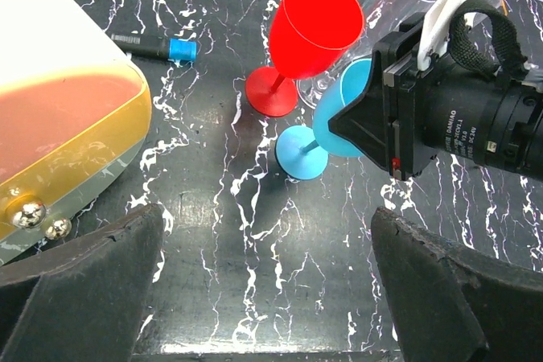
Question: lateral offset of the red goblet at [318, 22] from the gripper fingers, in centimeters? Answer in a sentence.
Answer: The lateral offset of the red goblet from the gripper fingertips is 5.3 cm to the right.

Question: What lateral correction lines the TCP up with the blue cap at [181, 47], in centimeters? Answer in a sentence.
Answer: Measured sideways from the fingers, the position of the blue cap at [181, 47] is 11.0 cm to the left.

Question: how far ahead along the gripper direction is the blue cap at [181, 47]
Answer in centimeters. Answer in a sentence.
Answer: In the gripper's forward direction, the gap from the tips to the blue cap at [181, 47] measures 31.4 cm.

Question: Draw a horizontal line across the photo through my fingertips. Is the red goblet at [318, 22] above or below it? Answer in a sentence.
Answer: In the photo, the red goblet at [318, 22] is above the fingertips.

